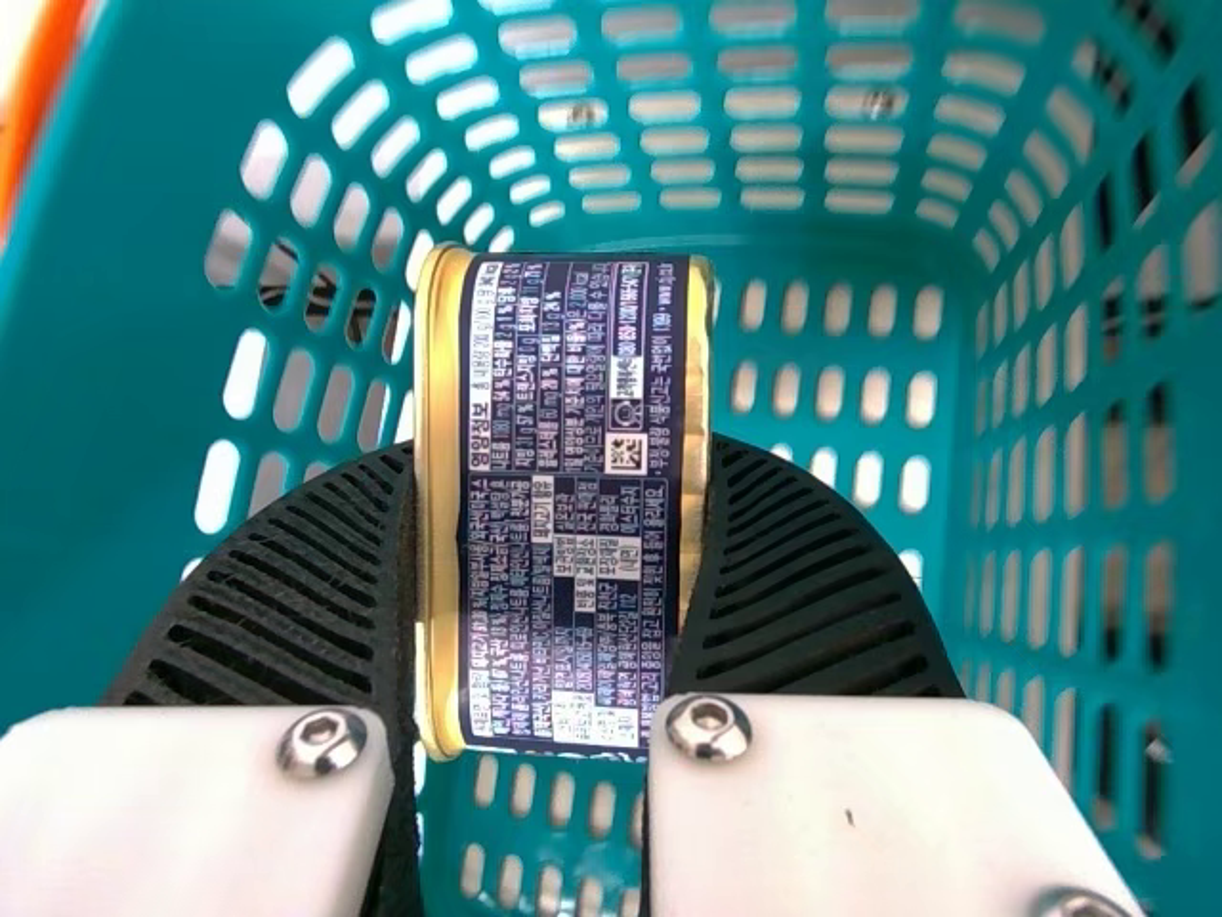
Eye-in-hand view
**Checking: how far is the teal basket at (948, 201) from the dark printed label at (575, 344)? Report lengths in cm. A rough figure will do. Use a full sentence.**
A straight line from the teal basket at (948, 201) to the dark printed label at (575, 344) would be 21 centimetres long.

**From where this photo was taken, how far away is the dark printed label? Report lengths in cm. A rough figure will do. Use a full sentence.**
From the lens, the dark printed label is about 12 centimetres away.

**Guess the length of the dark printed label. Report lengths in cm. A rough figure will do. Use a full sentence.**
The object referred to as the dark printed label is roughly 8 centimetres long.

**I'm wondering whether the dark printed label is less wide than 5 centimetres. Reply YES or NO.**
YES

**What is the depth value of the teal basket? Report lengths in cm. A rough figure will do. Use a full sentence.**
The distance between the lens and the teal basket is 27 centimetres.

